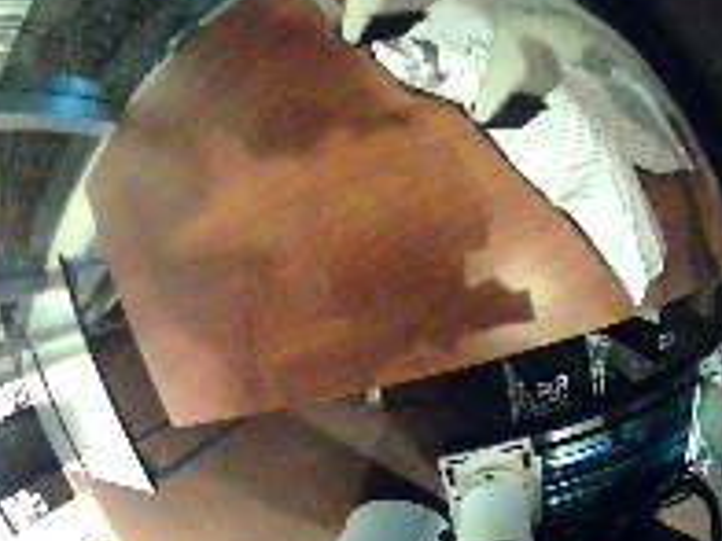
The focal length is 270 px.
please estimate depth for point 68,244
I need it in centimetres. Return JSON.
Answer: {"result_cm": 98.8}
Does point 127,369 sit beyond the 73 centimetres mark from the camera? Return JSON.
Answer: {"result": true}
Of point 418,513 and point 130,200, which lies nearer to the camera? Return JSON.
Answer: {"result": "point 130,200"}
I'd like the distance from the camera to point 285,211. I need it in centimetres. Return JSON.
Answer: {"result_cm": 32.7}
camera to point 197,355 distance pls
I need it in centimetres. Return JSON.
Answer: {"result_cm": 36.5}
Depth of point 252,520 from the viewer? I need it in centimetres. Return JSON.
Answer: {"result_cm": 121.4}
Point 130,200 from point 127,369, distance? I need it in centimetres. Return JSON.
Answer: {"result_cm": 202.1}
